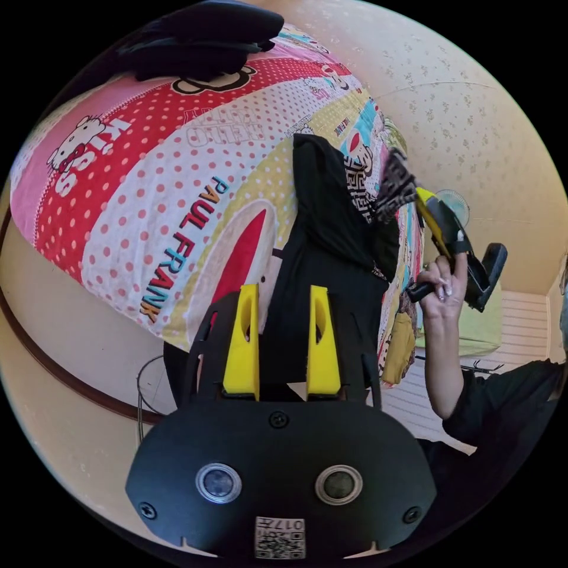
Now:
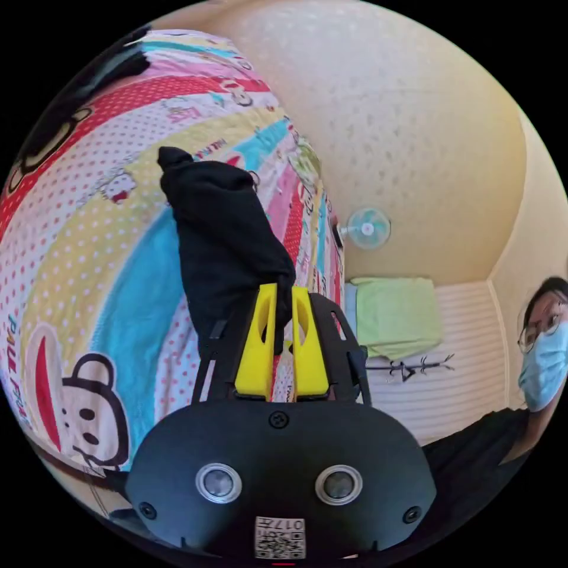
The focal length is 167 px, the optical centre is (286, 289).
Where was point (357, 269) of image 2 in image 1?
[435, 252]
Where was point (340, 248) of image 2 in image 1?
[422, 227]
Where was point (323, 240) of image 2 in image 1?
[411, 217]
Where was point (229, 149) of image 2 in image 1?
[352, 127]
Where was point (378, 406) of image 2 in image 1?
[427, 397]
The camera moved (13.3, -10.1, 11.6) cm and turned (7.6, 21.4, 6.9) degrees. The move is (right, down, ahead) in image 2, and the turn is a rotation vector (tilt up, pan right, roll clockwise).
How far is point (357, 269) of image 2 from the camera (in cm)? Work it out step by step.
Same point in image 1: (435, 252)
Lens distortion: too large to triangulate
Depth ≈ 179.9 cm
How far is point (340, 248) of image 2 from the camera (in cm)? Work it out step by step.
Same point in image 1: (422, 227)
Lens distortion: too large to triangulate
Depth ≈ 123.2 cm
